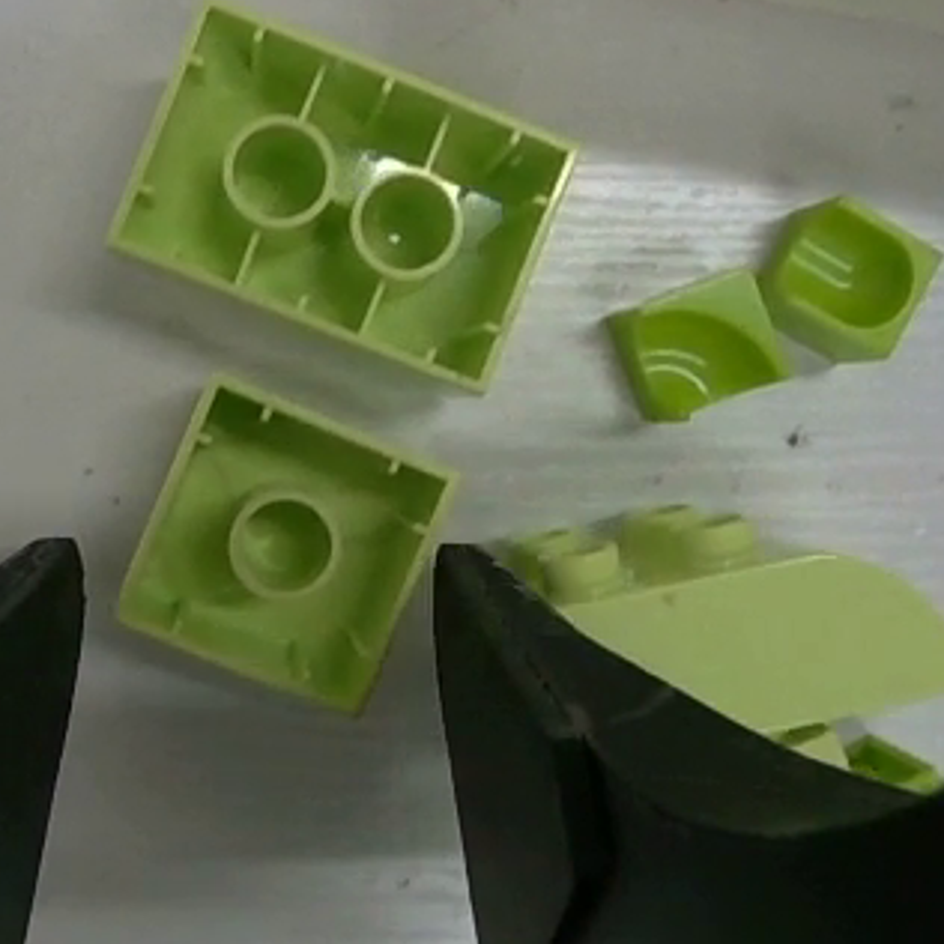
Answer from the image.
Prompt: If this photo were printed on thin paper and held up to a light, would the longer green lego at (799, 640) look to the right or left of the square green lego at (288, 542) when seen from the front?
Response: right

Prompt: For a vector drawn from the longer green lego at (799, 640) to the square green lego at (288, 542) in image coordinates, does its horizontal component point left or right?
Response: left

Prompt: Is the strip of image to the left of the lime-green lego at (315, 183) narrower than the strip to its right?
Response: yes

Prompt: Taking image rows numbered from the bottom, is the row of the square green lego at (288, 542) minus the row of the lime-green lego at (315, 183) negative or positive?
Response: negative

